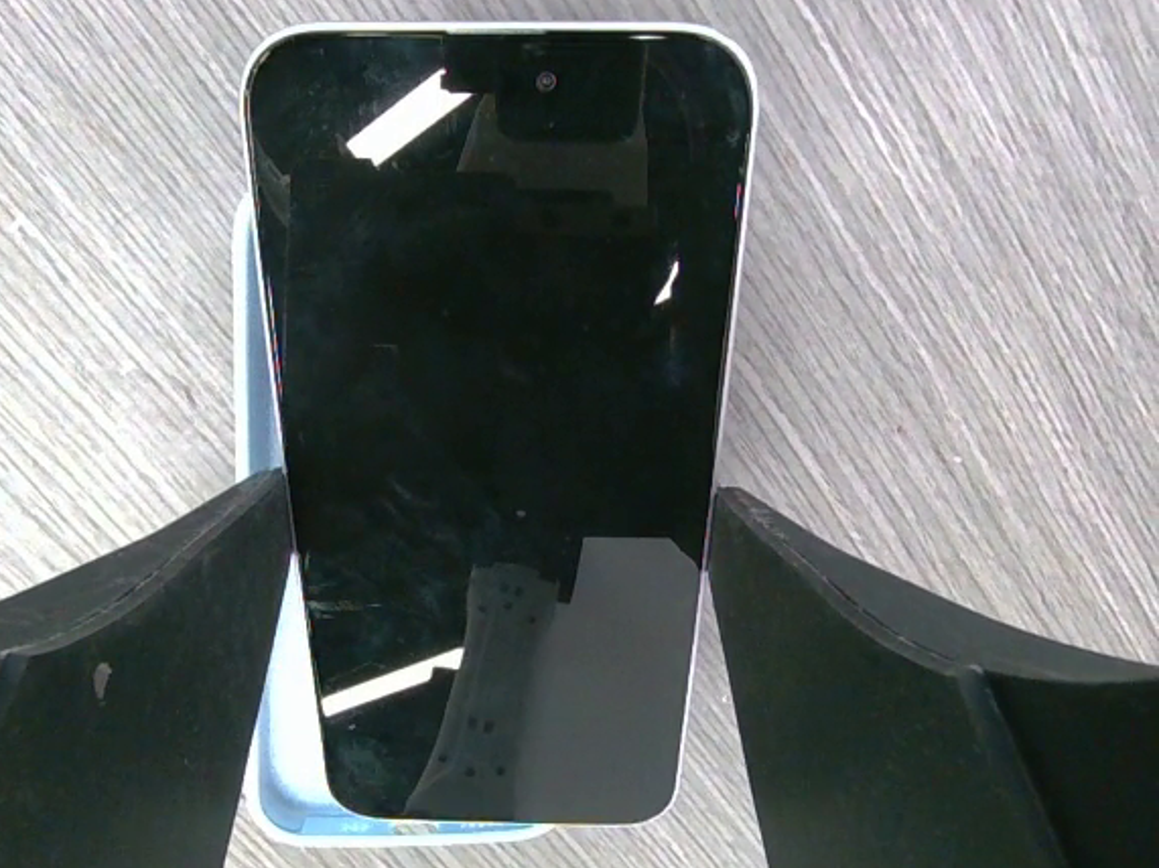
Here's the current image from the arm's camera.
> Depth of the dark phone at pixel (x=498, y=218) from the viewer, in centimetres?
approximately 12 centimetres
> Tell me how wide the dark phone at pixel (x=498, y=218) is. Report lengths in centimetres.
approximately 7 centimetres
